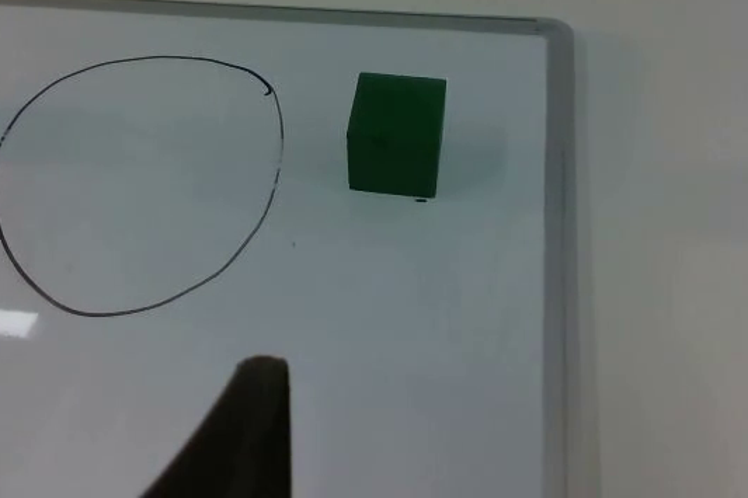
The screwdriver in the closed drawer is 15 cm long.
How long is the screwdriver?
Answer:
The screwdriver is 15 cm long.
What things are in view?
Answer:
whiteboard, green cube, drawn loop, dark gripper finger
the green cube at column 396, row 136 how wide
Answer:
Approximately 2.0 inches.
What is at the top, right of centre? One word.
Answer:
cube
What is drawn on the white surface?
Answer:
a black, roughly round loop
